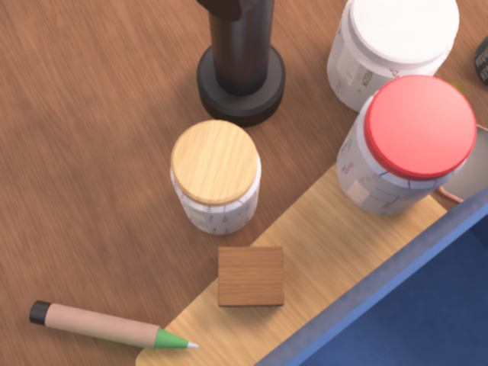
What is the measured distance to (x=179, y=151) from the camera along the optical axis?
36.8 centimetres

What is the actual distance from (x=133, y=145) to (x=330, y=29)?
21.2cm

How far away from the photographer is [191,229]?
1.539ft

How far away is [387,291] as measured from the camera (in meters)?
0.289

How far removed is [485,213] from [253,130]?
0.236 metres

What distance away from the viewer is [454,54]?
51.2 centimetres

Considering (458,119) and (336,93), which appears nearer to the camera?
(458,119)

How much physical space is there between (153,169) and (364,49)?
20.2 centimetres

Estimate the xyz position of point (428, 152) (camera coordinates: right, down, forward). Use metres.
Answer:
(0.122, -0.020, 0.367)

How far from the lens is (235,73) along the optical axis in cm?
42.3

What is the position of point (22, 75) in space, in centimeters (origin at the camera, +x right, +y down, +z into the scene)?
(-20.1, -9.7, 50.5)

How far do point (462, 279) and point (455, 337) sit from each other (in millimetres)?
47

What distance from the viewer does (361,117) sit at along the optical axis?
15.46 inches

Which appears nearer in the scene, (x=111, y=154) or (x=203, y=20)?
(x=111, y=154)

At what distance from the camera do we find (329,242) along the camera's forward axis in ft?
1.527

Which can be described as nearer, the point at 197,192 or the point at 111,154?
the point at 197,192

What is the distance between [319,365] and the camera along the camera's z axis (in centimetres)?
43.8
